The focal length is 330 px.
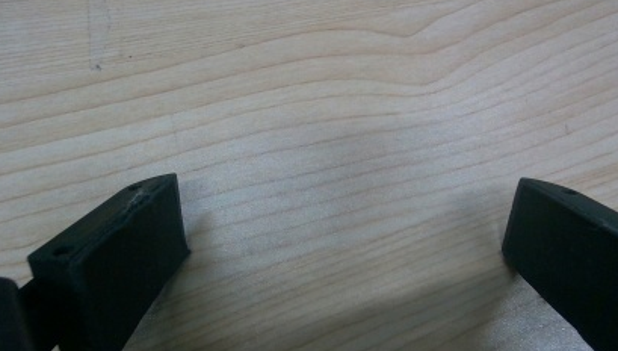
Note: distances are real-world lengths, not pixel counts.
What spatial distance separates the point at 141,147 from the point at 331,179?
0.066 m

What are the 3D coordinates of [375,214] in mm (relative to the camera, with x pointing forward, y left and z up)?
(101, -21, -12)

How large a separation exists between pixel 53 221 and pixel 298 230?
3.00 inches

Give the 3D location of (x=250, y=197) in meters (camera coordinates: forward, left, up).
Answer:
(0.104, 0.019, -0.007)

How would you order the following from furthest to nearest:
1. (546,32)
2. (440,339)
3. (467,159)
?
(546,32), (467,159), (440,339)

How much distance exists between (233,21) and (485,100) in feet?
0.341

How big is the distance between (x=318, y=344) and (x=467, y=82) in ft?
0.341

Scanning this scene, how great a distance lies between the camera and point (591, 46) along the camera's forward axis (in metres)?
0.129

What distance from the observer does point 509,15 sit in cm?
13.6

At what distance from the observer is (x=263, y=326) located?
0.291ft

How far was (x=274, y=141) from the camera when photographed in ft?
0.369

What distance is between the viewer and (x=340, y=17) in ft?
0.448

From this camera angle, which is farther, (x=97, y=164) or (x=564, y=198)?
(x=97, y=164)

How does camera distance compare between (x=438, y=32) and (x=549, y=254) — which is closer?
(x=549, y=254)

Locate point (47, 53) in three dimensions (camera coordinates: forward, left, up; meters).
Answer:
(0.130, 0.103, 0.048)

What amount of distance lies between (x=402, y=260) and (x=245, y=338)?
0.049 meters

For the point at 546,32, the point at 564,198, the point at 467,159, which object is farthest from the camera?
the point at 546,32

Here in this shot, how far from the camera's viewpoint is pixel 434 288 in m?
0.092

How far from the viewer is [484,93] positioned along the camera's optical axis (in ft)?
0.393

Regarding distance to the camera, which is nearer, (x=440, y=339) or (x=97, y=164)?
(x=440, y=339)

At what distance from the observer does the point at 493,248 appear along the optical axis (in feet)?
0.316

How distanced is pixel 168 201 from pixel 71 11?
0.120 meters

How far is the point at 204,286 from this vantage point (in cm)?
9.3
